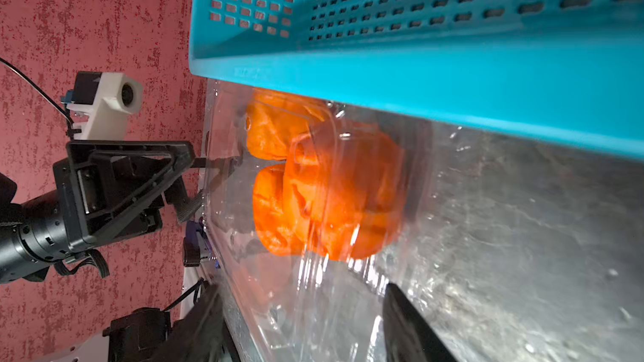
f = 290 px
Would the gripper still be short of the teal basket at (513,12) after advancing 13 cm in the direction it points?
No.

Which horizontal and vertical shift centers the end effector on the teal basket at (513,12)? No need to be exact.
Right by 10 cm, up by 8 cm.

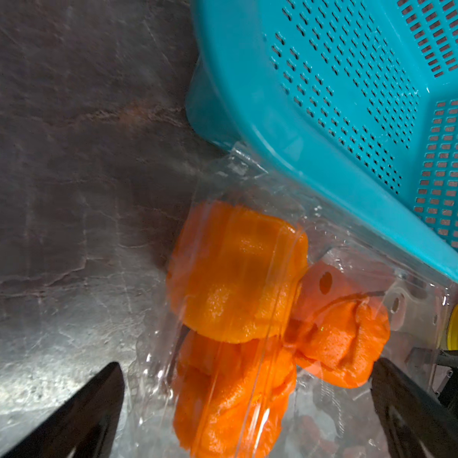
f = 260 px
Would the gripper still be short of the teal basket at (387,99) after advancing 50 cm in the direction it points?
No.

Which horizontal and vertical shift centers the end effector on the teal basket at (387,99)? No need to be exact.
Right by 15 cm, up by 8 cm.

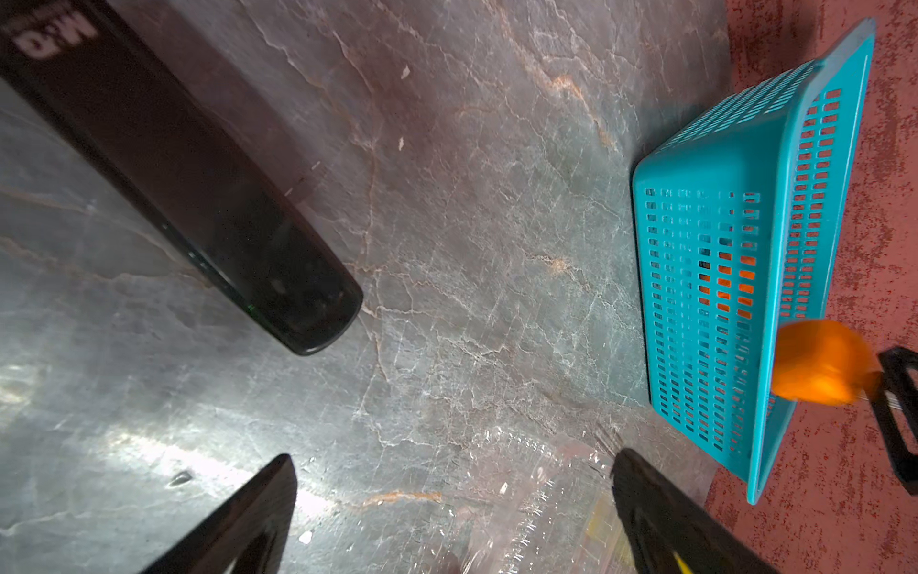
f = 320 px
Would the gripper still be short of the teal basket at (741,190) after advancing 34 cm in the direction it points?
No.

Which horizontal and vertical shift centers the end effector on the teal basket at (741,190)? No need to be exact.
Right by 18 cm, up by 5 cm.

